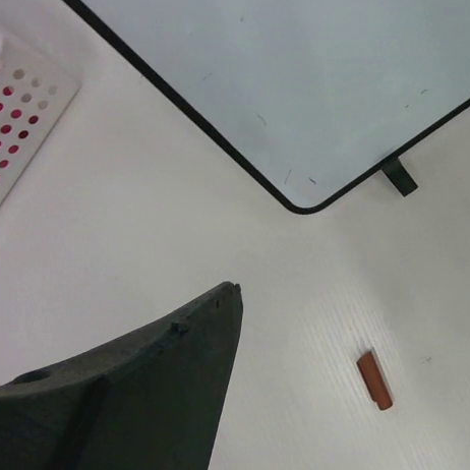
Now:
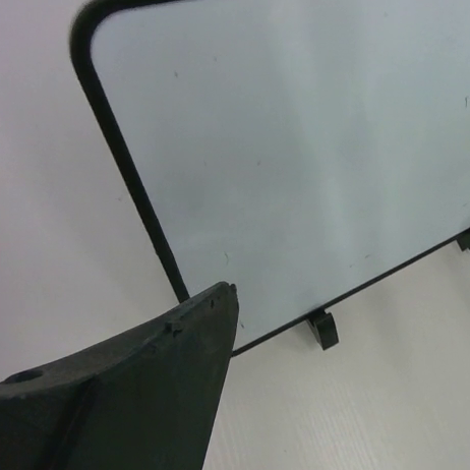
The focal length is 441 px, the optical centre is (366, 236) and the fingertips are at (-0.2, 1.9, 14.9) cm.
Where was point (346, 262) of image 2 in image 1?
[401, 104]
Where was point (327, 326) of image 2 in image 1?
[400, 174]
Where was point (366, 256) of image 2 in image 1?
[422, 92]
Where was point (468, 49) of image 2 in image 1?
out of view
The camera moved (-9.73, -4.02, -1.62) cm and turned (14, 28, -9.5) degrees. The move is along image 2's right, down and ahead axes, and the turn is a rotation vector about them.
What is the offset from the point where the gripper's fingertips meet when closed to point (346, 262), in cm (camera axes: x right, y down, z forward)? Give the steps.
Same point in image 1: (401, 104)
Lens distortion: small
Corrected for the turn = (401, 104) rotated by (-14, -28, 9.5) degrees = (192, 201)
Parallax in x = 192 - 346 = -154 px
Pixels from centre = 192 - 366 = -174 px
Depth = (focal length × move right - pixels from centre × move ahead) / parallax = (441 × (-9.73) - (-174) × (-1.62)) / (-154) = (-4290.93 - 281.88) / (-154) = -4572.81 / (-154) = 29.7 cm
Right of the camera = (x - centre x) × depth / focal length = (346 - 366) × 29.7 / 441 = -1.3 cm
Down from the camera = (y - centre y) × depth / focal length = (262 - 236) × 29.7 / 441 = 1.8 cm
From the fingertips = (right, down, depth) - fingertips = (-1.3, 1.8, 29.7) - (-0.2, 1.9, 14.9) = (-1.1, -0.1, 14.8) cm
Between the fingers? no
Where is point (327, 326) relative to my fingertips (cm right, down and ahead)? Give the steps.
Same point in image 1: (400, 174)
Lens distortion: small
Corrected for the turn = (400, 174) rotated by (-14, -28, 9.5) degrees = (175, 271)
Parallax in x = 175 - 327 = -152 px
Pixels from centre = 175 - 366 = -191 px
Depth = (focal length × move right - pixels from centre × move ahead) / parallax = (441 × (-9.73) - (-191) × (-1.62)) / (-152) = (-4290.93 - 309.42) / (-152) = -4600.35 / (-152) = 30.3 cm
Right of the camera = (x - centre x) × depth / focal length = (327 - 366) × 30.3 / 441 = -2.7 cm
Down from the camera = (y - centre y) × depth / focal length = (326 - 236) × 30.3 / 441 = 6.2 cm
From the fingertips = (right, down, depth) - fingertips = (-2.7, 6.2, 30.3) - (-0.2, 1.9, 14.9) = (-2.5, 4.3, 15.4) cm
Between the fingers? no
